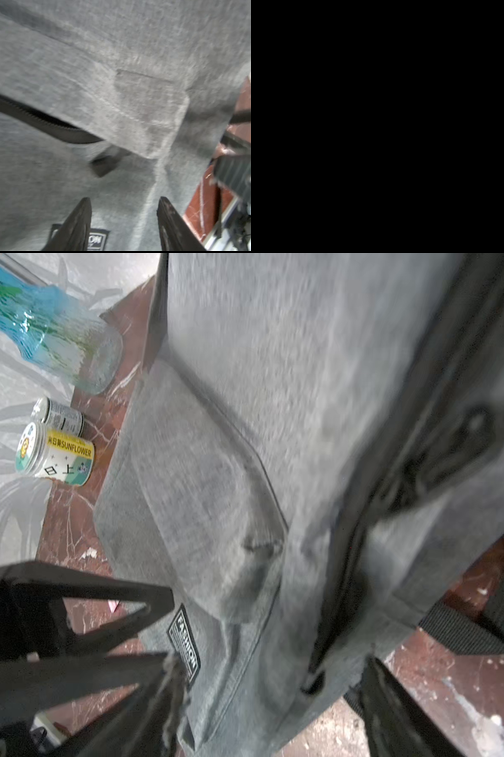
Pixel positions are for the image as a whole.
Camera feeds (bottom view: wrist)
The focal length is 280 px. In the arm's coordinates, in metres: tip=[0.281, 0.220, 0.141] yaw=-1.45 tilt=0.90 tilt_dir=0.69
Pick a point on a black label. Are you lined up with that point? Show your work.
Black label: pixel (186, 646)
Spot straight below the gripper: (378, 625)
Offset right in the picture ≈ -0.114 m
Offset up in the picture ≈ -0.013 m
Picture right, in the arm's axes = (cos(yaw), sin(yaw)) = (cos(-1.45), sin(-1.45)) = (0.121, -0.993)
Picture up, in the arm's axes = (-sin(yaw), cos(yaw)) = (0.993, 0.121)
Move = offset right × picture right + offset up × picture up = -0.114 × (0.121, -0.993) + (-0.013) × (0.993, 0.121) = (-0.027, 0.112) m
Target = tip + move = (0.281, 0.220) + (-0.027, 0.112) = (0.254, 0.332) m
Distance to move = √((-0.027)² + 0.112²) = 0.115 m
Lined up (within 0.02 m)? 0.115 ≥ 0.02, so no
